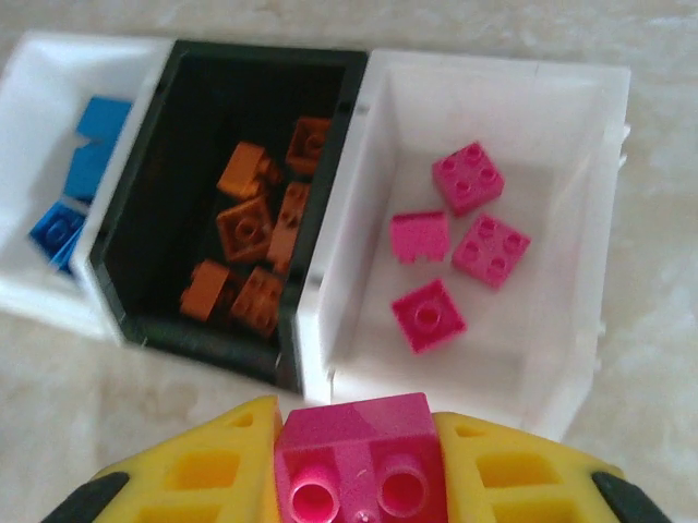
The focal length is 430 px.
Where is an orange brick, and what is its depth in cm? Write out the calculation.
Location: (311, 130)
Edge pixels: (297, 173), (315, 118)
Size in the image = sqrt((315 - 297)^2 + (173 - 118)^2) = 58 px
Actual size ≈ 3.7 cm
Distance from the camera = focal length * actual size / size in the image = 430 * 3.7 / 58 = 27.4 cm
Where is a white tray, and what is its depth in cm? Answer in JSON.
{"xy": [549, 120], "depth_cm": 21.9}
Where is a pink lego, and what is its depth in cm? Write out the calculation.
Location: (469, 180)
Edge pixels: (441, 192), (494, 165)
Size in the image = sqrt((494 - 441)^2 + (192 - 165)^2) = 59 px
Actual size ≈ 3.3 cm
Distance from the camera = focal length * actual size / size in the image = 430 * 3.3 / 59 = 24.1 cm
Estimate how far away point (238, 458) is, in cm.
6.9
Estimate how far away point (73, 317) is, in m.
0.267
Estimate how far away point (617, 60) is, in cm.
27.2
